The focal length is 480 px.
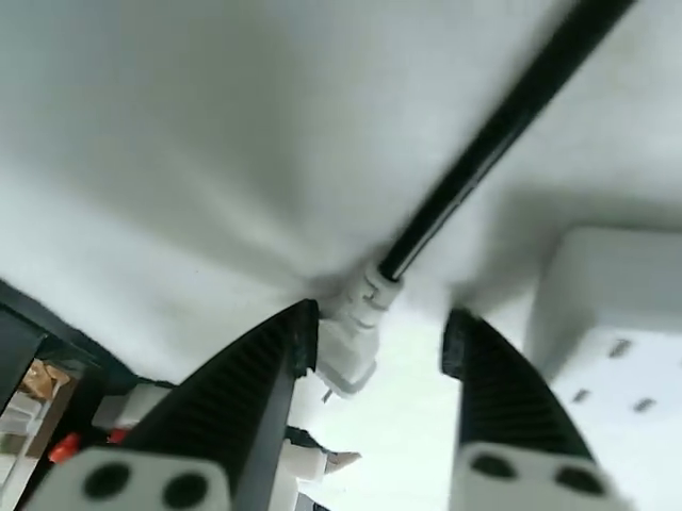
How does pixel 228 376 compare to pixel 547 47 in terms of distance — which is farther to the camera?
pixel 228 376

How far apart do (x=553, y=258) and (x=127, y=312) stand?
5.20 inches

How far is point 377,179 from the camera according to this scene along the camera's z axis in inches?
3.47

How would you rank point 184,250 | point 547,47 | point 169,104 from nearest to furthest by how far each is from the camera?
point 547,47
point 169,104
point 184,250

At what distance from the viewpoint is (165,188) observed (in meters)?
0.105

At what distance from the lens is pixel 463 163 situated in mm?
81

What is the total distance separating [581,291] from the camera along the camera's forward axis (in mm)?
87

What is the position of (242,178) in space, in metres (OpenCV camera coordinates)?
(-0.018, -0.014, 0.096)

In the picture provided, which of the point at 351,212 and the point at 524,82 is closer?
the point at 524,82

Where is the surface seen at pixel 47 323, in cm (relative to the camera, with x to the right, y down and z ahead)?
(-10.3, 2.6, 17.3)

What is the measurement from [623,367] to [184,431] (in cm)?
8.2

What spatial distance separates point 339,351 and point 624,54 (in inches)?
3.56

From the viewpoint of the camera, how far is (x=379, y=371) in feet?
0.517

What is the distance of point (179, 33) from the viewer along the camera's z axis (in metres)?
0.073

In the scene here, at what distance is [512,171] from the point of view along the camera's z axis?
0.266ft

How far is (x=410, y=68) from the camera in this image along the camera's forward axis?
0.227ft

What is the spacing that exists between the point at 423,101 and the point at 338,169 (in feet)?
0.070

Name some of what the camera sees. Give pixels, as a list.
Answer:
- cord (501,139)
